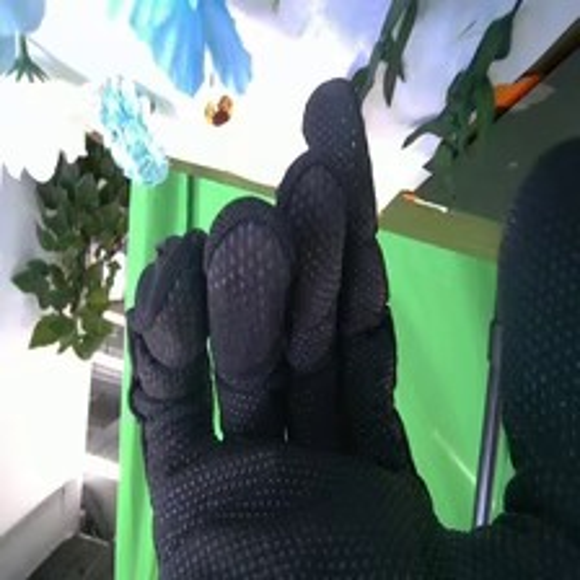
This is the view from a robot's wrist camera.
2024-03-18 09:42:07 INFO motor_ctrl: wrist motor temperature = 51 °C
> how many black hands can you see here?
there's just one black hand.
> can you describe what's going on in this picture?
a black, mesh-textured robotic or gloved hand fills the foreground, in front of a bright green surface. around it there are light-blue flowers and green leaves against a pale background. the view looks tilted, with some blurry clutter at the lower left.
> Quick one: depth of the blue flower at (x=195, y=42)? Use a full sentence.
The camera is separated from the blue flower at (x=195, y=42) by 2.9 inches.
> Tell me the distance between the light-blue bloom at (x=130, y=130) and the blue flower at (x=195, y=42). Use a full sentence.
A straight line from the light-blue bloom at (x=130, y=130) to the blue flower at (x=195, y=42) would be 5.2 inches long.
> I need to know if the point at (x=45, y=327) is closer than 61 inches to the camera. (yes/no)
no
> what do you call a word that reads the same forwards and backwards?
it's called a palindrome.
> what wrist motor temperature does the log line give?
it gives a wrist motor temperature of 51 °c.
